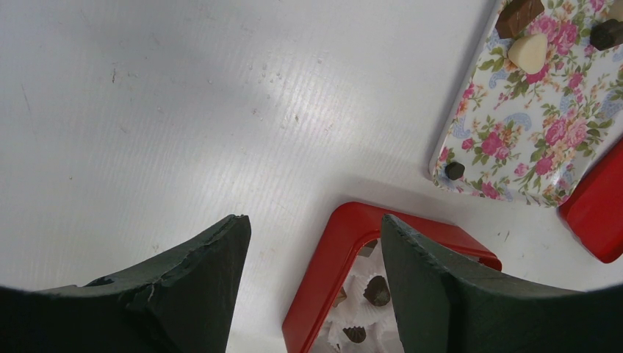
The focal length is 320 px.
Prompt: How far do the arm's fingertips sit from the floral tray at column 526, row 137? Use a full sentence.
Response: Right now, the floral tray at column 526, row 137 is 30.5 centimetres from the gripper tips.

Prompt: Going 40 centimetres along the direction the fingers point: short of the dark chocolate at column 606, row 33 still? Write 1 for yes and 0 for no.
Response: 0

Prompt: In which direction and by how much should the end effector translate sideways to align with the dark chocolate at column 606, row 33? Use a full sentence.
Response: The left/right displacement of the dark chocolate at column 606, row 33 relative to the tool tip is 27.7 centimetres right.

